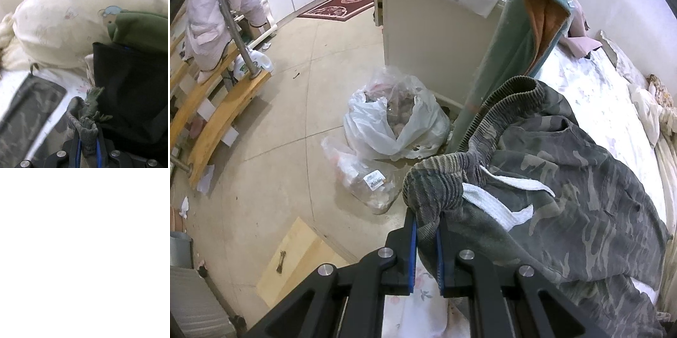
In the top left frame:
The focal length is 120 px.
Distance of the cream quilt at pixel <64, 19> from the lens? Use mm.
251 mm.

Let me know the depth of pixel <22, 56>. Use mm.
580 mm.

Roughly how far is pixel <4, 31> from the cream quilt at pixel <64, 19> in the actual scene? Use mm.
701 mm.

Work out whether pixel <143, 60> or pixel <23, 86> is the more distant one.
Pixel <23, 86>.

